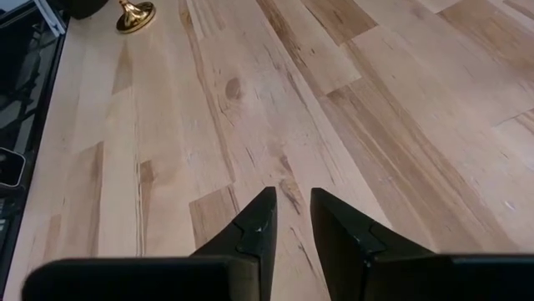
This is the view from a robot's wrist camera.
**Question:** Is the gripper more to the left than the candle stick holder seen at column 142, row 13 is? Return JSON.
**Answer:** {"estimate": false}

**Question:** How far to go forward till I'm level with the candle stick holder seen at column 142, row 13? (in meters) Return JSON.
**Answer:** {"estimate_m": 0.36}

